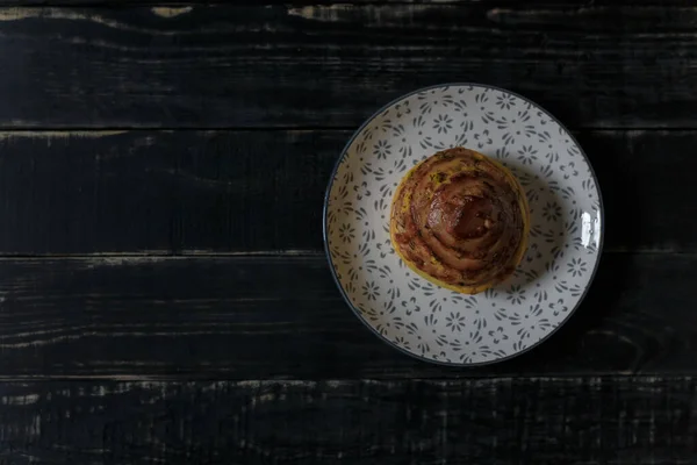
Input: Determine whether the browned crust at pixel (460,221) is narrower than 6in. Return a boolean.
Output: true
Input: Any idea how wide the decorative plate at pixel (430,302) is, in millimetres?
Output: Around 189mm across.
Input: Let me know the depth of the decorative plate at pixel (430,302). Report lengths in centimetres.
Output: 72.3cm or so.
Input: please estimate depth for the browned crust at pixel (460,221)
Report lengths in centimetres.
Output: The depth is 68.1cm.
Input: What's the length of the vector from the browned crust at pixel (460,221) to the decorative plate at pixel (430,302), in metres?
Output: Roughly 0.070m.
